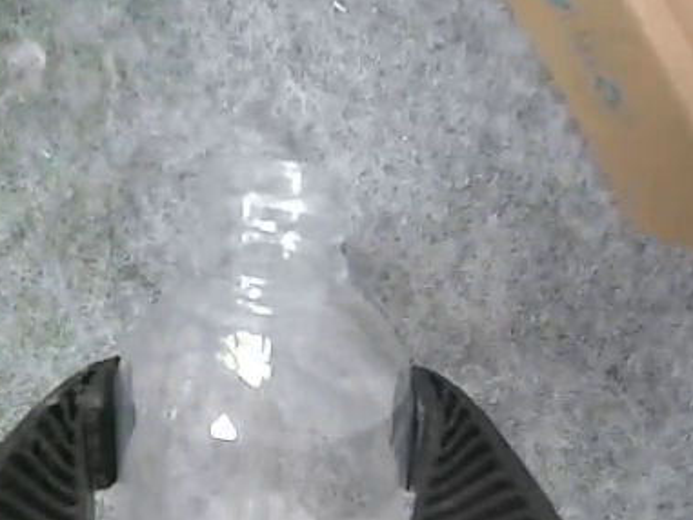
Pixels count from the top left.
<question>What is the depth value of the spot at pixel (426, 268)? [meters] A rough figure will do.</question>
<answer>0.20</answer>
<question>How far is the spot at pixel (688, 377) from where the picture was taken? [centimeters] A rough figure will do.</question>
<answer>22</answer>
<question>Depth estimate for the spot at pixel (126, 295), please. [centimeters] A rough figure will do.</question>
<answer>19</answer>
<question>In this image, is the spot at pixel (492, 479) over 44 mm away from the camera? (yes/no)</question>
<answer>yes</answer>
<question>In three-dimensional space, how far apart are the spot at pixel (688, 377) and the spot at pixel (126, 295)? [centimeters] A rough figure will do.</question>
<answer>15</answer>
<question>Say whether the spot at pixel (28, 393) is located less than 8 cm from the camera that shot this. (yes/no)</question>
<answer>no</answer>
